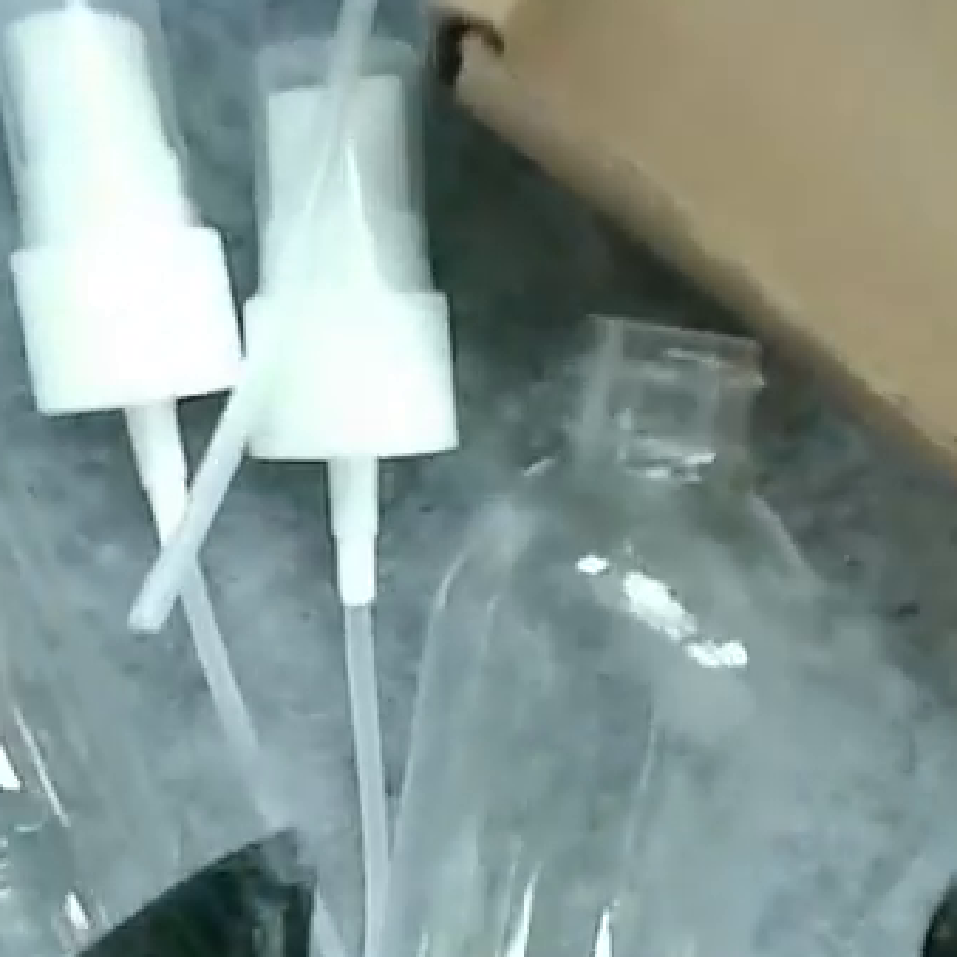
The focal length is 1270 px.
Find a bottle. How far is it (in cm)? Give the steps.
Position in the image: (635, 697)
Endpoints: (403, 796), (791, 861)
Size in pixels = √((791 − 403)² + (861 − 796)²) = 393 px
Physical size ≈ 5.2 cm
Distance = focal length × physical size / size in pixels = 1270 × 5.2 / 393 = 16.8 cm
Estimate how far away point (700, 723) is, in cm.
16.3
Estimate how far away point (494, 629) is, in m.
0.16
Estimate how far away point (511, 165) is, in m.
0.14
